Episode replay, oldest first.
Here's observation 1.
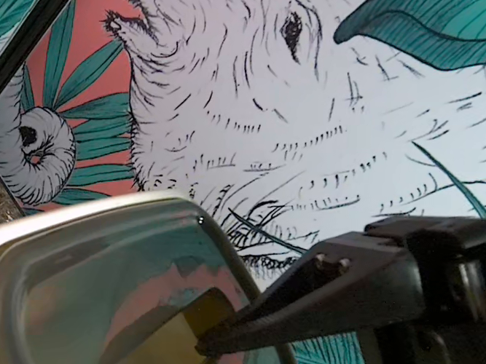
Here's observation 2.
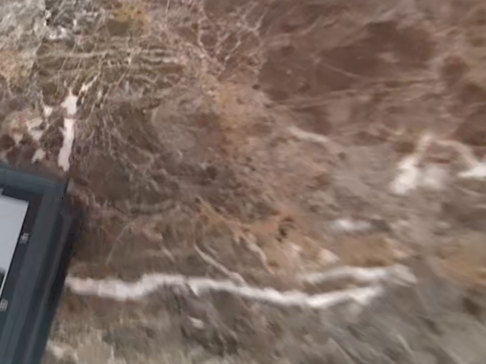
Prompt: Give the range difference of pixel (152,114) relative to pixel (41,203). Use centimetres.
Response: Approx. 5.8 centimetres

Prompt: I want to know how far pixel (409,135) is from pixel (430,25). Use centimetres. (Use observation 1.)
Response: Approx. 11.8 centimetres

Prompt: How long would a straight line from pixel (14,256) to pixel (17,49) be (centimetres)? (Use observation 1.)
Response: Approx. 83.9 centimetres

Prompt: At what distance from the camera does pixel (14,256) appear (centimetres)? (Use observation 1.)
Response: Approx. 11.6 centimetres

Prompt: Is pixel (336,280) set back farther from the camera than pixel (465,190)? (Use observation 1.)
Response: No

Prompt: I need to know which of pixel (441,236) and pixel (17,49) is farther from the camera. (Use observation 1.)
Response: Pixel (17,49)

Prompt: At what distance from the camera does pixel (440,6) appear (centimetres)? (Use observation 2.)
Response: Approx. 27.1 centimetres

